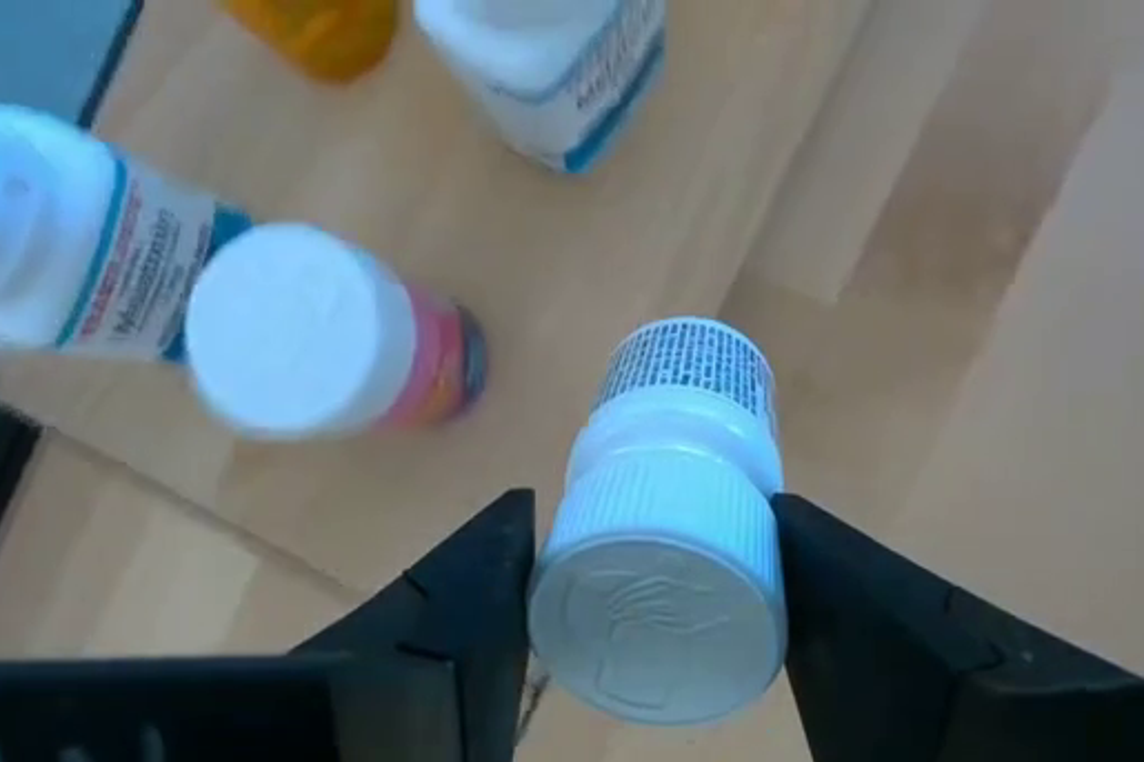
> If you guide a person facing the camera toward the shelf board located at (945,265) by clock directions, with 12 straight ahead, is it closer to 9 o'clock or 3 o'clock?
9 o'clock
> Were the photo reflected across its vertical midline, where would the shelf board located at (945,265) end up, left or right?
left
